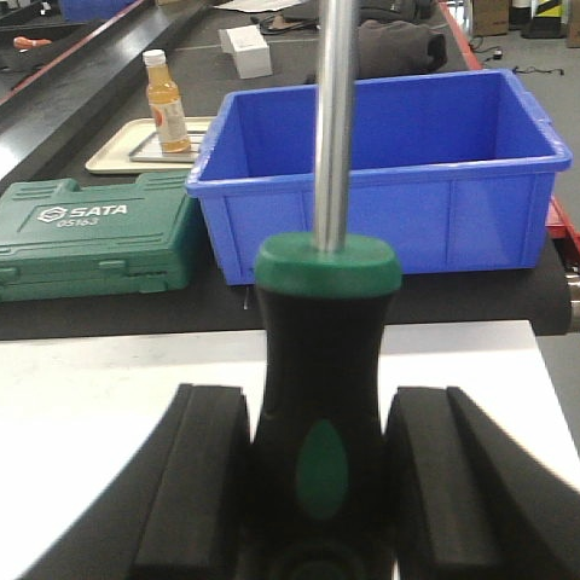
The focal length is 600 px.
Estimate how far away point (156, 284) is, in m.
0.861
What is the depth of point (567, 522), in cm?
7.3
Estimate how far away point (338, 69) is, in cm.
11.2
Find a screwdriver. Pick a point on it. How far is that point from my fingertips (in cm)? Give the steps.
Where the fingertips would meet: pixel (323, 420), depth ≈ 12.0 cm
Screwdriver: pixel (326, 280), depth ≈ 9.1 cm
Forward = object depth - fingertip depth = 9.1 - 12.0 = -2.9 cm
Right of the fingertips ≈ 0.0 cm
Down from the fingertips ≈ -2.8 cm
Distance = √(forward² + right² + down²) = √((-2.9)² + 0.0² + (-2.8)²) = 4.0 cm
